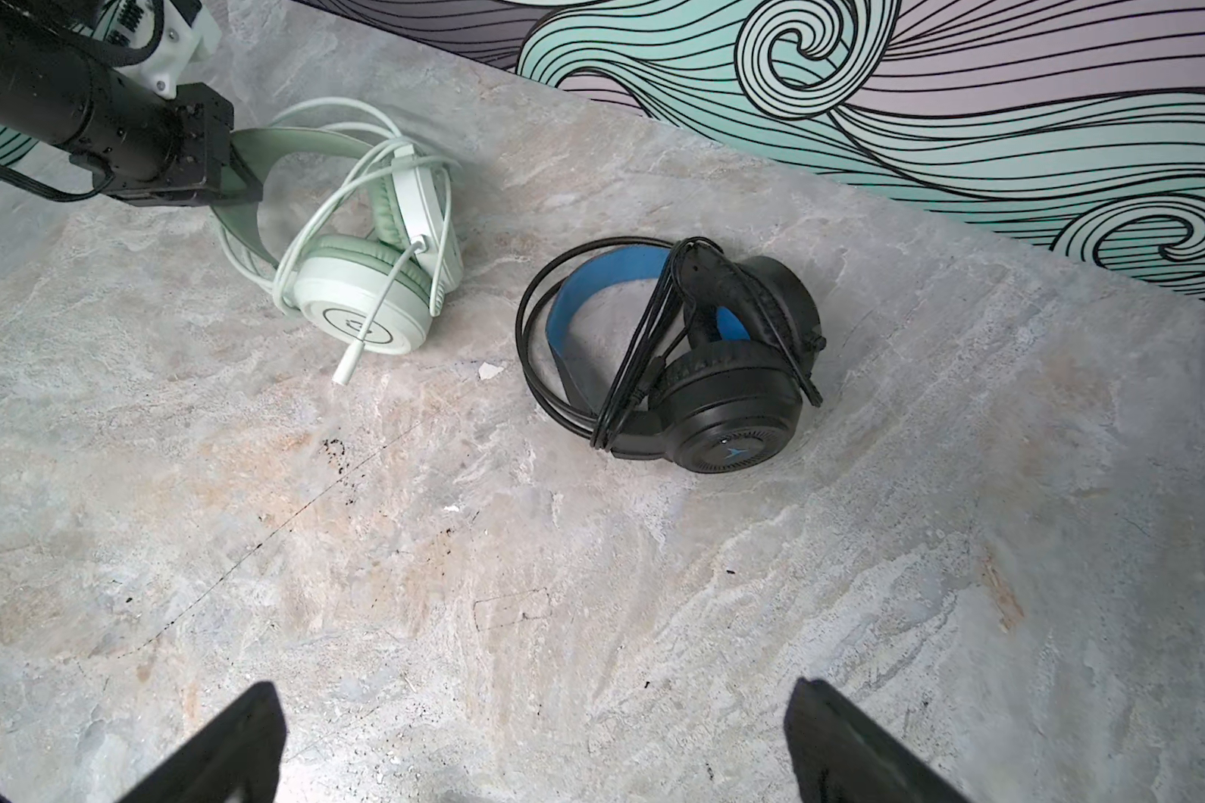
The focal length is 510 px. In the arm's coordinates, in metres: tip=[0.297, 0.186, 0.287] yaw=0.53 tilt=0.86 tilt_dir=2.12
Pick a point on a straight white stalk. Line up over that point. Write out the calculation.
Straight white stalk: pixel (351, 361)
Where the gripper would land: (538, 660)
Error right in the picture: about -0.139 m
Error up in the picture: about 0.195 m
Picture right, in the arm's axes = (cos(yaw), sin(yaw)) = (cos(0.53), sin(0.53)) = (0.863, 0.506)
Picture up, in the arm's axes = (-sin(yaw), cos(yaw)) = (-0.506, 0.863)
Move = error right * picture right + error up * picture up = -0.139 * (0.863, 0.506) + 0.195 * (-0.506, 0.863) = (-0.219, 0.098) m
Target = tip + move = (0.297, 0.186) + (-0.219, 0.098) = (0.078, 0.284) m
Length of the move = sqrt((-0.219)^2 + 0.098^2) = 0.240 m
Lined up before the move (within 0.02 m)? 0.240 >= 0.02, so no
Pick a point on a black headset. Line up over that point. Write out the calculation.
Black headset: pixel (715, 379)
Where the gripper would land: (538, 660)
Error right in the picture: about 0.114 m
Error up in the picture: about 0.152 m
Picture right, in the arm's axes = (cos(yaw), sin(yaw)) = (cos(0.53), sin(0.53)) = (0.863, 0.506)
Picture up, in the arm's axes = (-sin(yaw), cos(yaw)) = (-0.506, 0.863)
Move = error right * picture right + error up * picture up = 0.114 * (0.863, 0.506) + 0.152 * (-0.506, 0.863) = (0.021, 0.189) m
Target = tip + move = (0.297, 0.186) + (0.021, 0.189) = (0.318, 0.375) m
Length of the move = sqrt(0.021^2 + 0.189^2) = 0.190 m
Lined up before the move (within 0.02 m)? 0.190 >= 0.02, so no
